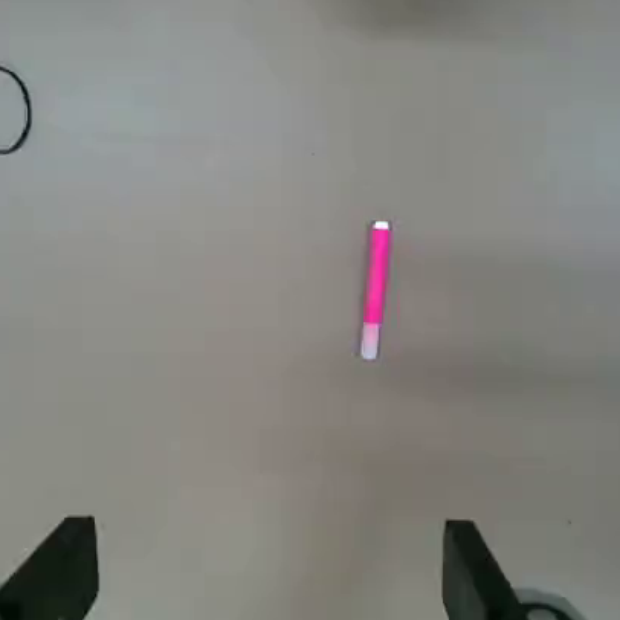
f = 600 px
1. Should the TCP slide left or right to align with the pink marker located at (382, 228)?
Right
2. How far must the end effector move forward until its tips are level with the pink marker? (Unit: mm) No need to be exact.
412mm
